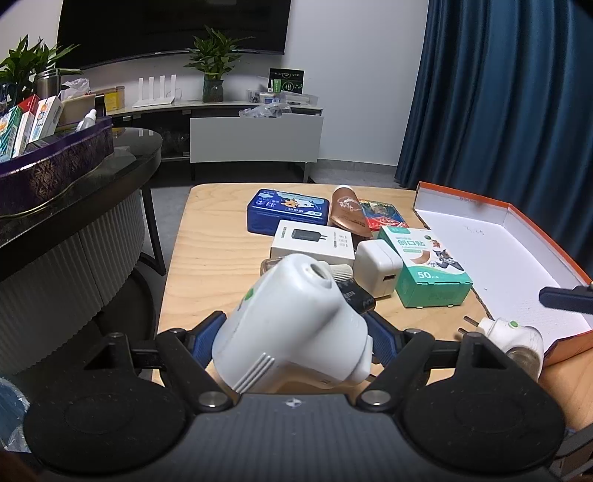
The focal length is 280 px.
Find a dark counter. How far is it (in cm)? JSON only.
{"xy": [74, 193], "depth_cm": 22.6}
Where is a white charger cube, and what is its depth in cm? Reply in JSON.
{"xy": [378, 267], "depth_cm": 21.8}
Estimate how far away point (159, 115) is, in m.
1.089
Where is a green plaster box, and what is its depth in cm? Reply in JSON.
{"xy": [426, 267], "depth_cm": 23.5}
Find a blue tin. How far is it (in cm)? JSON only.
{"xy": [287, 211], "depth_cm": 29.8}
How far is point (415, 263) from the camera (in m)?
0.237
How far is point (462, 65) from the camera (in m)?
1.077
